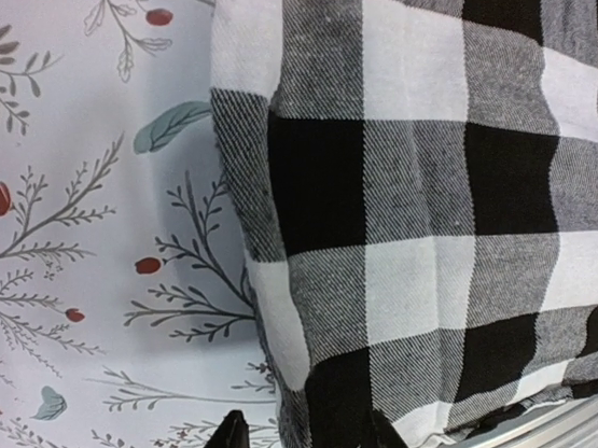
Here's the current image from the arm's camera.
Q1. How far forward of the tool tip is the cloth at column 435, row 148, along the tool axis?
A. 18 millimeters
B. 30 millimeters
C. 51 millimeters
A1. C

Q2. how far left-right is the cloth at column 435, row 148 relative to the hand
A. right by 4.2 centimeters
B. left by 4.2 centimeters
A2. A

